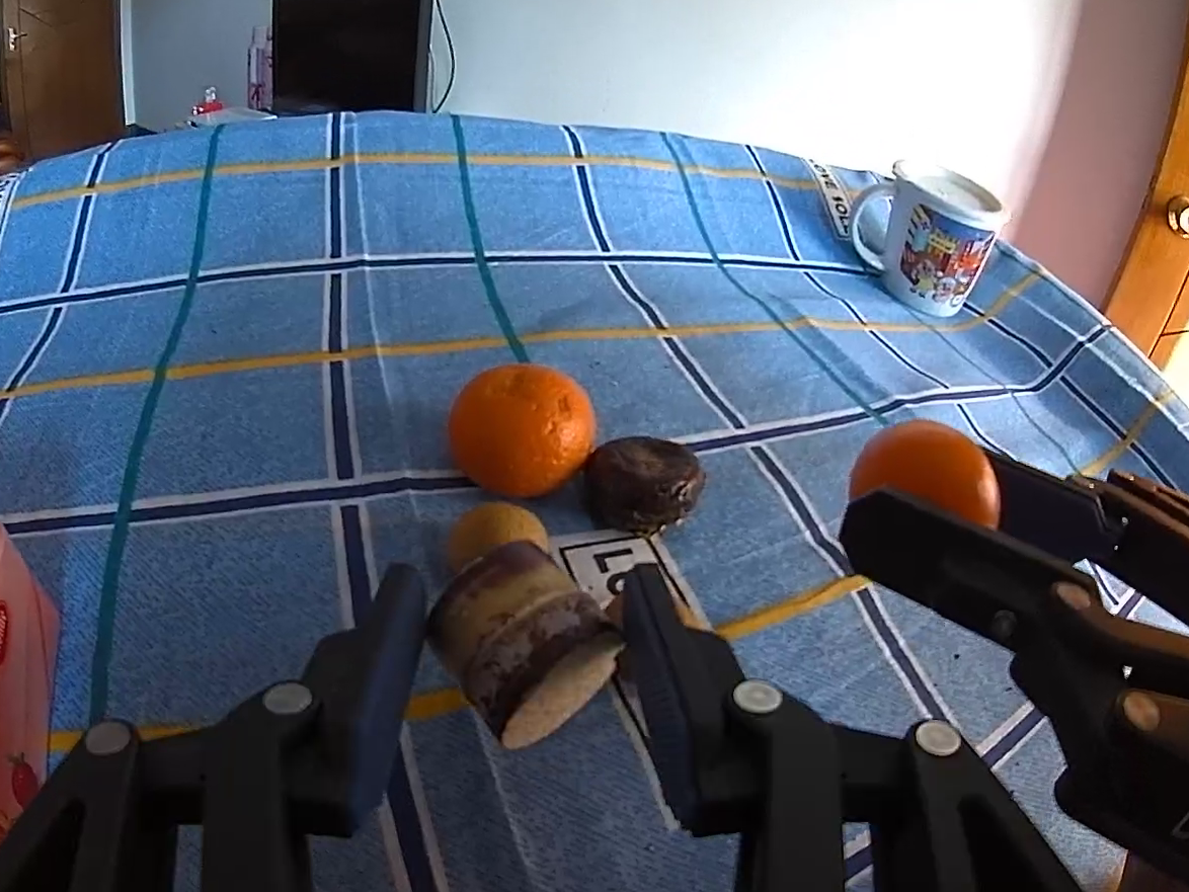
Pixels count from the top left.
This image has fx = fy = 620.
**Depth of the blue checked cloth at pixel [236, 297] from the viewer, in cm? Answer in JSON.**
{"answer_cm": 27.7}

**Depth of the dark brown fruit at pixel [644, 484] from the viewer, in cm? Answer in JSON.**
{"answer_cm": 18.2}

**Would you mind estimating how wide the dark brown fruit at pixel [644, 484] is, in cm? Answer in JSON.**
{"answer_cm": 3.8}

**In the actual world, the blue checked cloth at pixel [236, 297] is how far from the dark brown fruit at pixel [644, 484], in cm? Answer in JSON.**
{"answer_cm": 21.6}

